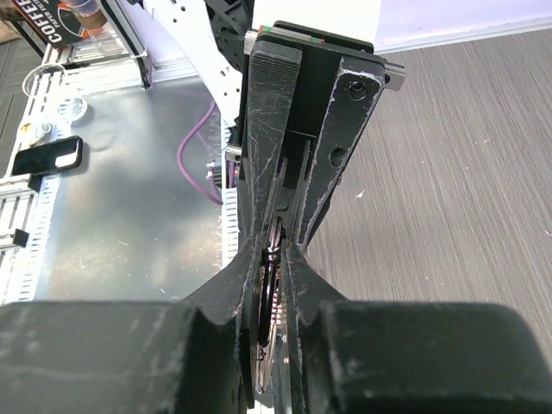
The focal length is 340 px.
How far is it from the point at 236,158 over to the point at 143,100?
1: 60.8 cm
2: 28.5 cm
1
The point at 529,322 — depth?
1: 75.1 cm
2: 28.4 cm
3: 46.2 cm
3
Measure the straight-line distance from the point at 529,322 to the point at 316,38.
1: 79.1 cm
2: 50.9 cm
2
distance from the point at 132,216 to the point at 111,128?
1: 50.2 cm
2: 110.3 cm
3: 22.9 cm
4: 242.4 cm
3
